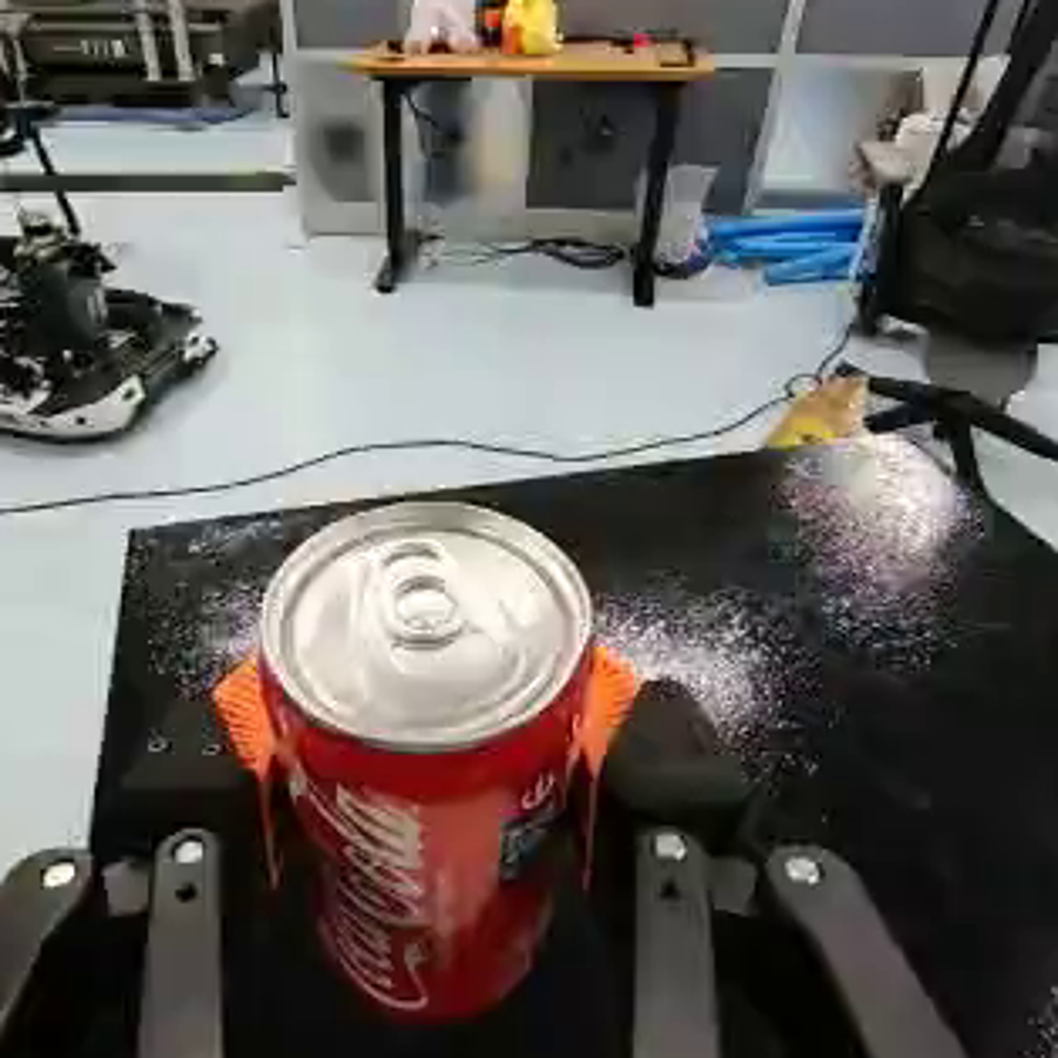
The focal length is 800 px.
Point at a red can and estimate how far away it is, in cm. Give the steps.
Location: (426, 621)
Opposite edges: (281, 761), (571, 761)
Apparent span = 571 - 281 = 290 px
True span: about 5.1 cm
Depth = focal length * true span / apparent span = 800 * 5.1 / 290 = 14.1 cm
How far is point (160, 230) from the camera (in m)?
3.334
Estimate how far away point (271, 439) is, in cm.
201.5
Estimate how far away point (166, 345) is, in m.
2.140
